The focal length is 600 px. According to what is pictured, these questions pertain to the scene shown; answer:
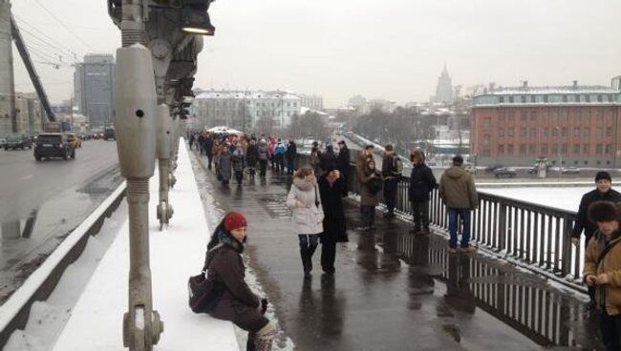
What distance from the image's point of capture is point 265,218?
1363cm

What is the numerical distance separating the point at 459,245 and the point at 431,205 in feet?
7.17

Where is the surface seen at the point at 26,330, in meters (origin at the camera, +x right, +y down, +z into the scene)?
(-2.79, 1.52, 5.86)

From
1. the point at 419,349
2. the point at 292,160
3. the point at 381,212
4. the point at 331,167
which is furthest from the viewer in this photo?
the point at 292,160

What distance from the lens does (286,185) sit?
21.5 metres

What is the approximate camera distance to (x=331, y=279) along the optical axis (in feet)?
27.2

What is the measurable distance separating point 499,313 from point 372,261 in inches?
113

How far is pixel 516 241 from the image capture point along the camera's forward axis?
9484mm

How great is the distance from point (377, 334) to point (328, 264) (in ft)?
8.68

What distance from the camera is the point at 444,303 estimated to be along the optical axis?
7.12 meters

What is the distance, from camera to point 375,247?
34.3 ft

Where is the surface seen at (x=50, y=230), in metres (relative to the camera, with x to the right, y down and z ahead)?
(-5.68, 1.20, 13.06)

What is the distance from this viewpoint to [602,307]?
497cm

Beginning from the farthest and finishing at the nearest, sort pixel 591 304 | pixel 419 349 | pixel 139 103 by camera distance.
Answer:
pixel 591 304 > pixel 419 349 > pixel 139 103

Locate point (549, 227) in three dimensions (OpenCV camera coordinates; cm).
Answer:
(348, 76, 869)

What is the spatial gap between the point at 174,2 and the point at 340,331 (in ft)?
13.9

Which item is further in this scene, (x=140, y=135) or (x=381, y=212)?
(x=381, y=212)

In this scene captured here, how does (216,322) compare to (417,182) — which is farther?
(417,182)

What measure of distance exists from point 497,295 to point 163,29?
22.8 ft

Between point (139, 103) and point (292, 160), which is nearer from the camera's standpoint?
point (139, 103)

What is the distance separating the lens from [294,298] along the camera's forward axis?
7.36 m

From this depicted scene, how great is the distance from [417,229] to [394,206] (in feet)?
7.01

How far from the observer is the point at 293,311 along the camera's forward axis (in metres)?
6.82
